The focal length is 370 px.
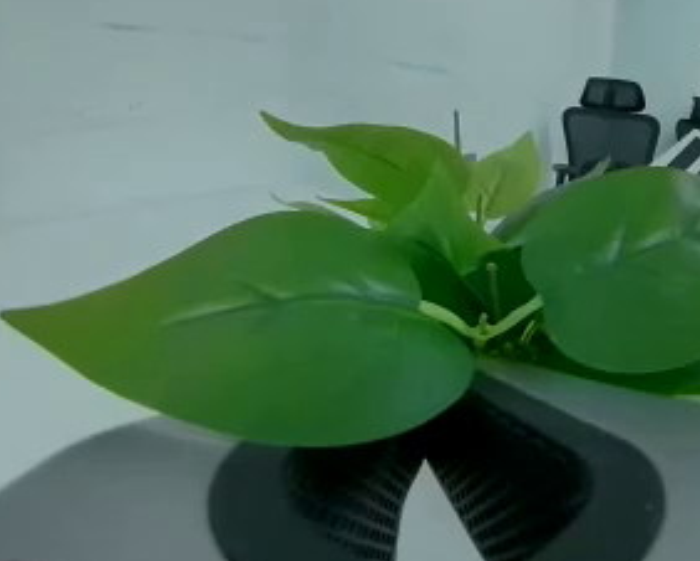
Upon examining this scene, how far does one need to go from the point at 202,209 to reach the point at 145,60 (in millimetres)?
279

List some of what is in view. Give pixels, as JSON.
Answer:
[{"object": "leaf", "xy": [259, 343]}]

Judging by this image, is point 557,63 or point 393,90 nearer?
point 393,90

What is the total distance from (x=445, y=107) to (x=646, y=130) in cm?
117.9

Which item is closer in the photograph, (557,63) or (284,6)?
(284,6)

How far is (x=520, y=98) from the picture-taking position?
1.349 metres

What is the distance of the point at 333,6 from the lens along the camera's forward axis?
0.680m

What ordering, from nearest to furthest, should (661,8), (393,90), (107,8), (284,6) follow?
1. (107,8)
2. (284,6)
3. (393,90)
4. (661,8)

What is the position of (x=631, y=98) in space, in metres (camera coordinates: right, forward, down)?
(1.347, 1.331, -0.814)

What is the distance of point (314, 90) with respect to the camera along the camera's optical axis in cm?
74.0

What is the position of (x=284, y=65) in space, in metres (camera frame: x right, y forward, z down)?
(-0.145, 0.672, -0.423)

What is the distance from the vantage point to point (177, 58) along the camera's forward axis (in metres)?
0.543

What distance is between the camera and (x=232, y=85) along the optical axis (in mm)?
624

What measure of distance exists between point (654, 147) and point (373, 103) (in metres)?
1.521

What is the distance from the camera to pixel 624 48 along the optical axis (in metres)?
1.483

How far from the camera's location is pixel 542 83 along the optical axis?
4.778 ft

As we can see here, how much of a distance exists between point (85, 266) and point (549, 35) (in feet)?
6.500

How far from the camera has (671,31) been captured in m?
1.270
